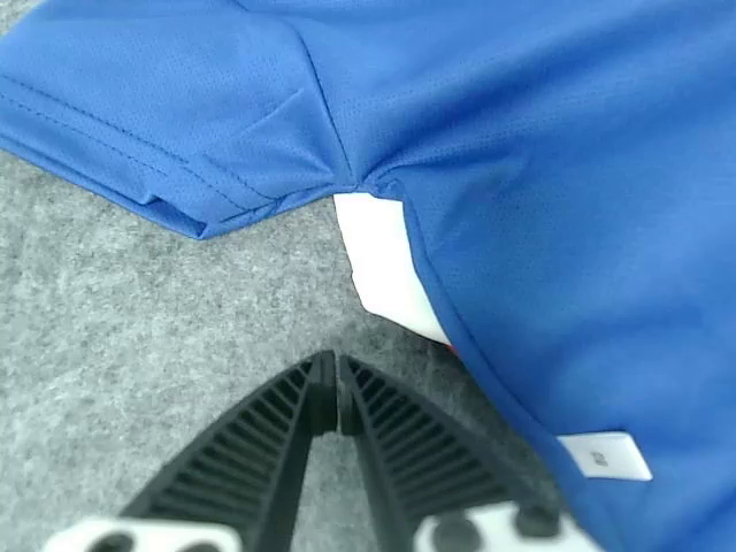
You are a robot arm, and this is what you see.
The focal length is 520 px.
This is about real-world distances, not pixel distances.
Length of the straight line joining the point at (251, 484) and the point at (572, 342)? 8.6 cm
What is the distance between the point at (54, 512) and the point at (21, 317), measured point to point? 5.5 cm
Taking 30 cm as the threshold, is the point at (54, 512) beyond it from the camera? no
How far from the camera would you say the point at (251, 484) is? 8.8 cm
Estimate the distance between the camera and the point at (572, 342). 13.2 cm
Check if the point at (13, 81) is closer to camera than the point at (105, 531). no
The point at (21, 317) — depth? 15.0 cm
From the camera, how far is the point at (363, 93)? 14.1 cm
